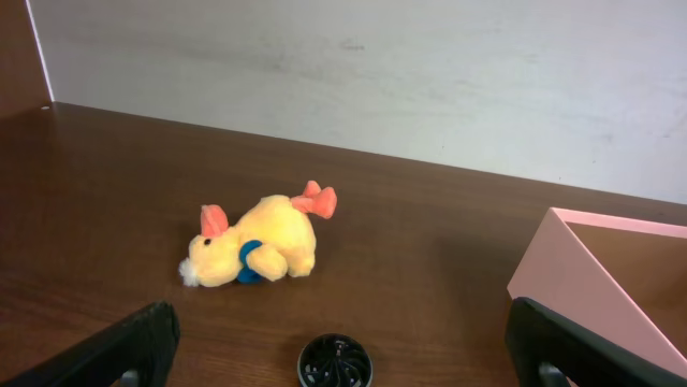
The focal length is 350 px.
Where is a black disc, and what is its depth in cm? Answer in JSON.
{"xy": [335, 363], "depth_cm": 23.7}
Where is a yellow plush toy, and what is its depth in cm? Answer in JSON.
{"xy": [256, 251], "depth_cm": 29.9}
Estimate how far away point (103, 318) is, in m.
0.268
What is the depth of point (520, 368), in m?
0.089
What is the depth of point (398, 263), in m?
0.375
